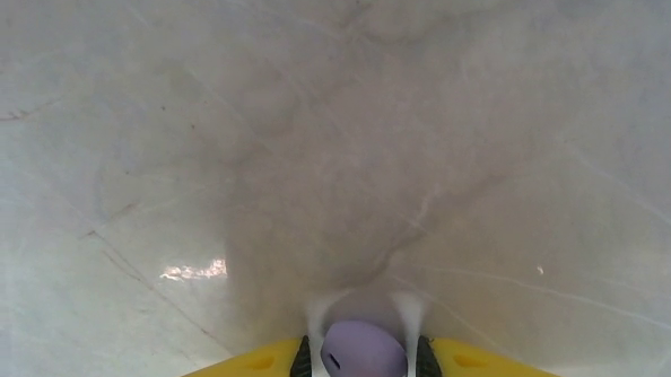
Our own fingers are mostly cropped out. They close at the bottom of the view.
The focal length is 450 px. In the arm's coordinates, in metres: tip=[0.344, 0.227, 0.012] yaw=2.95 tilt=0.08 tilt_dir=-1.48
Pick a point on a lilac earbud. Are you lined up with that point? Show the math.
Lilac earbud: pixel (364, 368)
Going straight down, the gripper lands at: (363, 361)
Offset right in the picture: about 0.000 m
Offset up in the picture: about 0.004 m
Picture right, in the arm's axes = (cos(yaw), sin(yaw)) = (cos(2.95), sin(2.95)) = (-0.982, 0.190)
Picture up, in the arm's axes = (-sin(yaw), cos(yaw)) = (-0.190, -0.982)
Move = offset right * picture right + offset up * picture up = 0.000 * (-0.982, 0.190) + 0.004 * (-0.190, -0.982) = (-0.001, -0.004) m
Target = tip + move = (0.344, 0.227) + (-0.001, -0.004) = (0.343, 0.223) m
Length of the move = sqrt((-0.001)^2 + (-0.004)^2) = 0.004 m
Lined up (within 0.02 m)? 0.004 < 0.02, so yes
